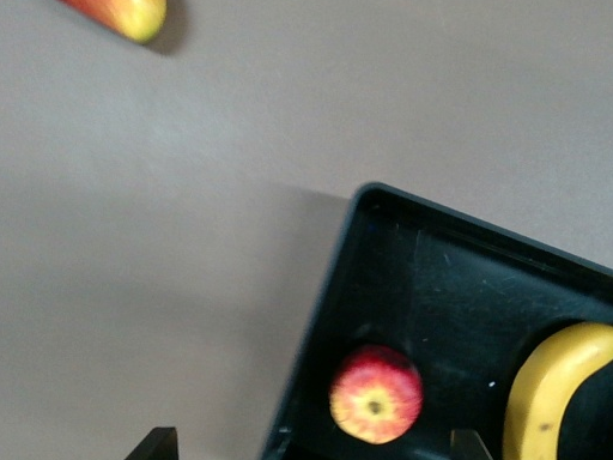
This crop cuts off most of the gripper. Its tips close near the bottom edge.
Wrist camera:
Does the banana lie on the left-hand or right-hand side of the gripper? Answer: right
Does the small round red-yellow apple located at (376, 391) lie on the left-hand or right-hand side of the gripper? Answer: right
How far forward of the tool tip is the banana, along the tool axis in metres? Round it. Just the number. Answer: 0.19
How far is the small round red-yellow apple located at (376, 391) beyond where the jaws currently end, along the gripper axis in metres? Round it. Just the number. Answer: 0.17
